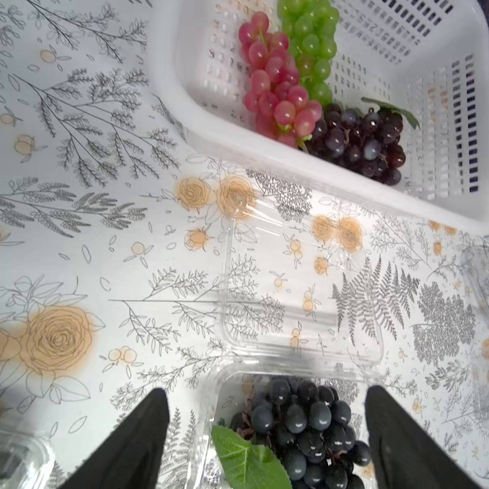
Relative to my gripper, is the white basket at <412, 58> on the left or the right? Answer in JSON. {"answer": "right"}
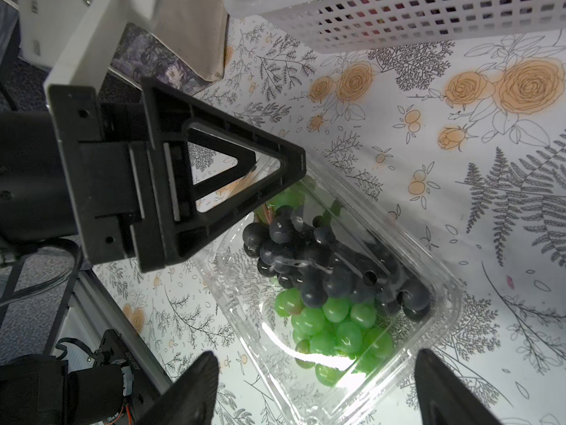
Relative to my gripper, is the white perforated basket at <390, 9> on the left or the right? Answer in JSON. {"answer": "right"}
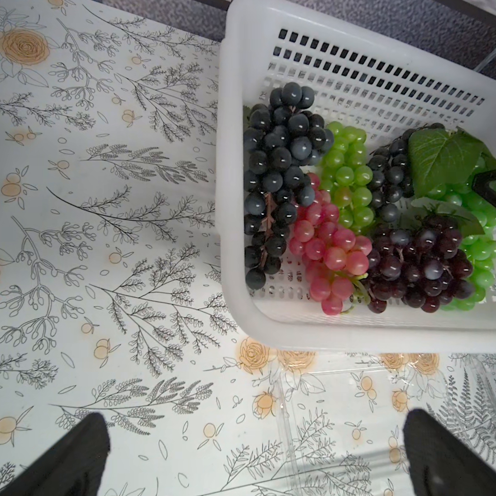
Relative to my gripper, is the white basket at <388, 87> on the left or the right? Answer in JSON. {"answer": "right"}
